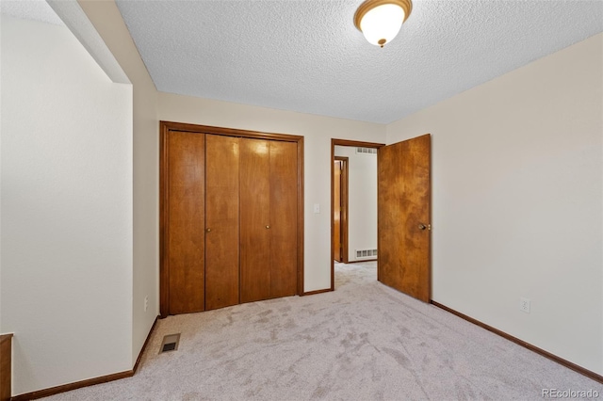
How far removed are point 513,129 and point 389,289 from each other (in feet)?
7.60

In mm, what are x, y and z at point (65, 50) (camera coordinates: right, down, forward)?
(-1475, -939, 1517)

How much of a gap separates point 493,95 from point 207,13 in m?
2.51

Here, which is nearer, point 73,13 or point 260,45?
point 73,13

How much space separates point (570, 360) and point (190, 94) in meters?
4.01

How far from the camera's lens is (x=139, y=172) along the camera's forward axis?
1912 millimetres

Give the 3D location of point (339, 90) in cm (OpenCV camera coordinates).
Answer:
(40, -115, 253)

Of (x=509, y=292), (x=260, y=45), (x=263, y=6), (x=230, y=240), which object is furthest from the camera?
(x=230, y=240)

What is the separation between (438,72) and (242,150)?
6.96ft

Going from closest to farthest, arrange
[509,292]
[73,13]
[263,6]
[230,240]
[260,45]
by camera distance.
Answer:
1. [73,13]
2. [263,6]
3. [260,45]
4. [509,292]
5. [230,240]

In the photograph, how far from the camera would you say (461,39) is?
5.59 ft

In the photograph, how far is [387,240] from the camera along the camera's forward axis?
3480mm

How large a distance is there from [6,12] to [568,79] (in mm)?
3727

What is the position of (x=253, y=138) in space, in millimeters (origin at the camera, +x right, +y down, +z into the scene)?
(-577, -748, 2943)

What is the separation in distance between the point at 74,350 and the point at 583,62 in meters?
3.97

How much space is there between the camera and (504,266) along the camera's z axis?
86.5 inches

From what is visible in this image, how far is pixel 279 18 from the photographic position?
1533mm

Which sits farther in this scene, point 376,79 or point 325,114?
point 325,114

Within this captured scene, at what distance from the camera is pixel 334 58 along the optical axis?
196cm

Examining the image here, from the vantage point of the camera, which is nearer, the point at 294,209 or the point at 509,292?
the point at 509,292

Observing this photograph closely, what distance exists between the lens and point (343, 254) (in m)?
4.86

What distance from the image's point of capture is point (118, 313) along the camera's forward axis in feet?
5.41

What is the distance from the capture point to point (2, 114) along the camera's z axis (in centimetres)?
142
